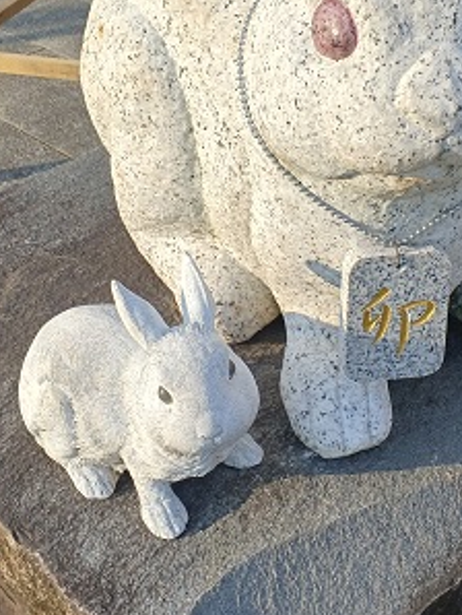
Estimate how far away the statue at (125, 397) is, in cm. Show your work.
Edges: (64, 310), (182, 535)
Actual size ≈ 16.7 cm
Size in pixels = √((182 - 64)² + (535 - 310)²) = 254 px
Focal length ≈ 860 px
Depth = focal length × actual size / size in pixels = 860 × 16.7 / 254 = 56.5 cm
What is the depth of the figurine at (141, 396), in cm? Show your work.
Edges: (66, 309), (182, 533)
Actual size ≈ 16.6 cm
Size in pixels = √((182 - 66)² + (533 - 309)²) = 252 px
Depth = focal length × actual size / size in pixels = 860 × 16.6 / 252 = 56.7 cm
